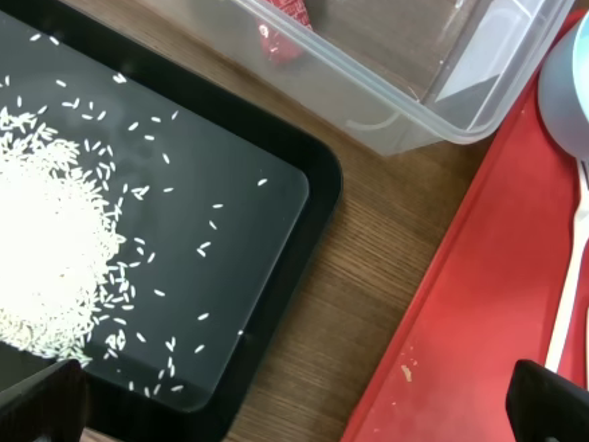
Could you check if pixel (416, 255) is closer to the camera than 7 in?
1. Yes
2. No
2
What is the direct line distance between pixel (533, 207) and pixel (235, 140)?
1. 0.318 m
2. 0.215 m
2
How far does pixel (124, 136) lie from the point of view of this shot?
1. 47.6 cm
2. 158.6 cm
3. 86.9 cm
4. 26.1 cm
4
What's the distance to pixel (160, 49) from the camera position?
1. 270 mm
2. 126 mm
1
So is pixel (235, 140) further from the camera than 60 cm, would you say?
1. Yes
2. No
2
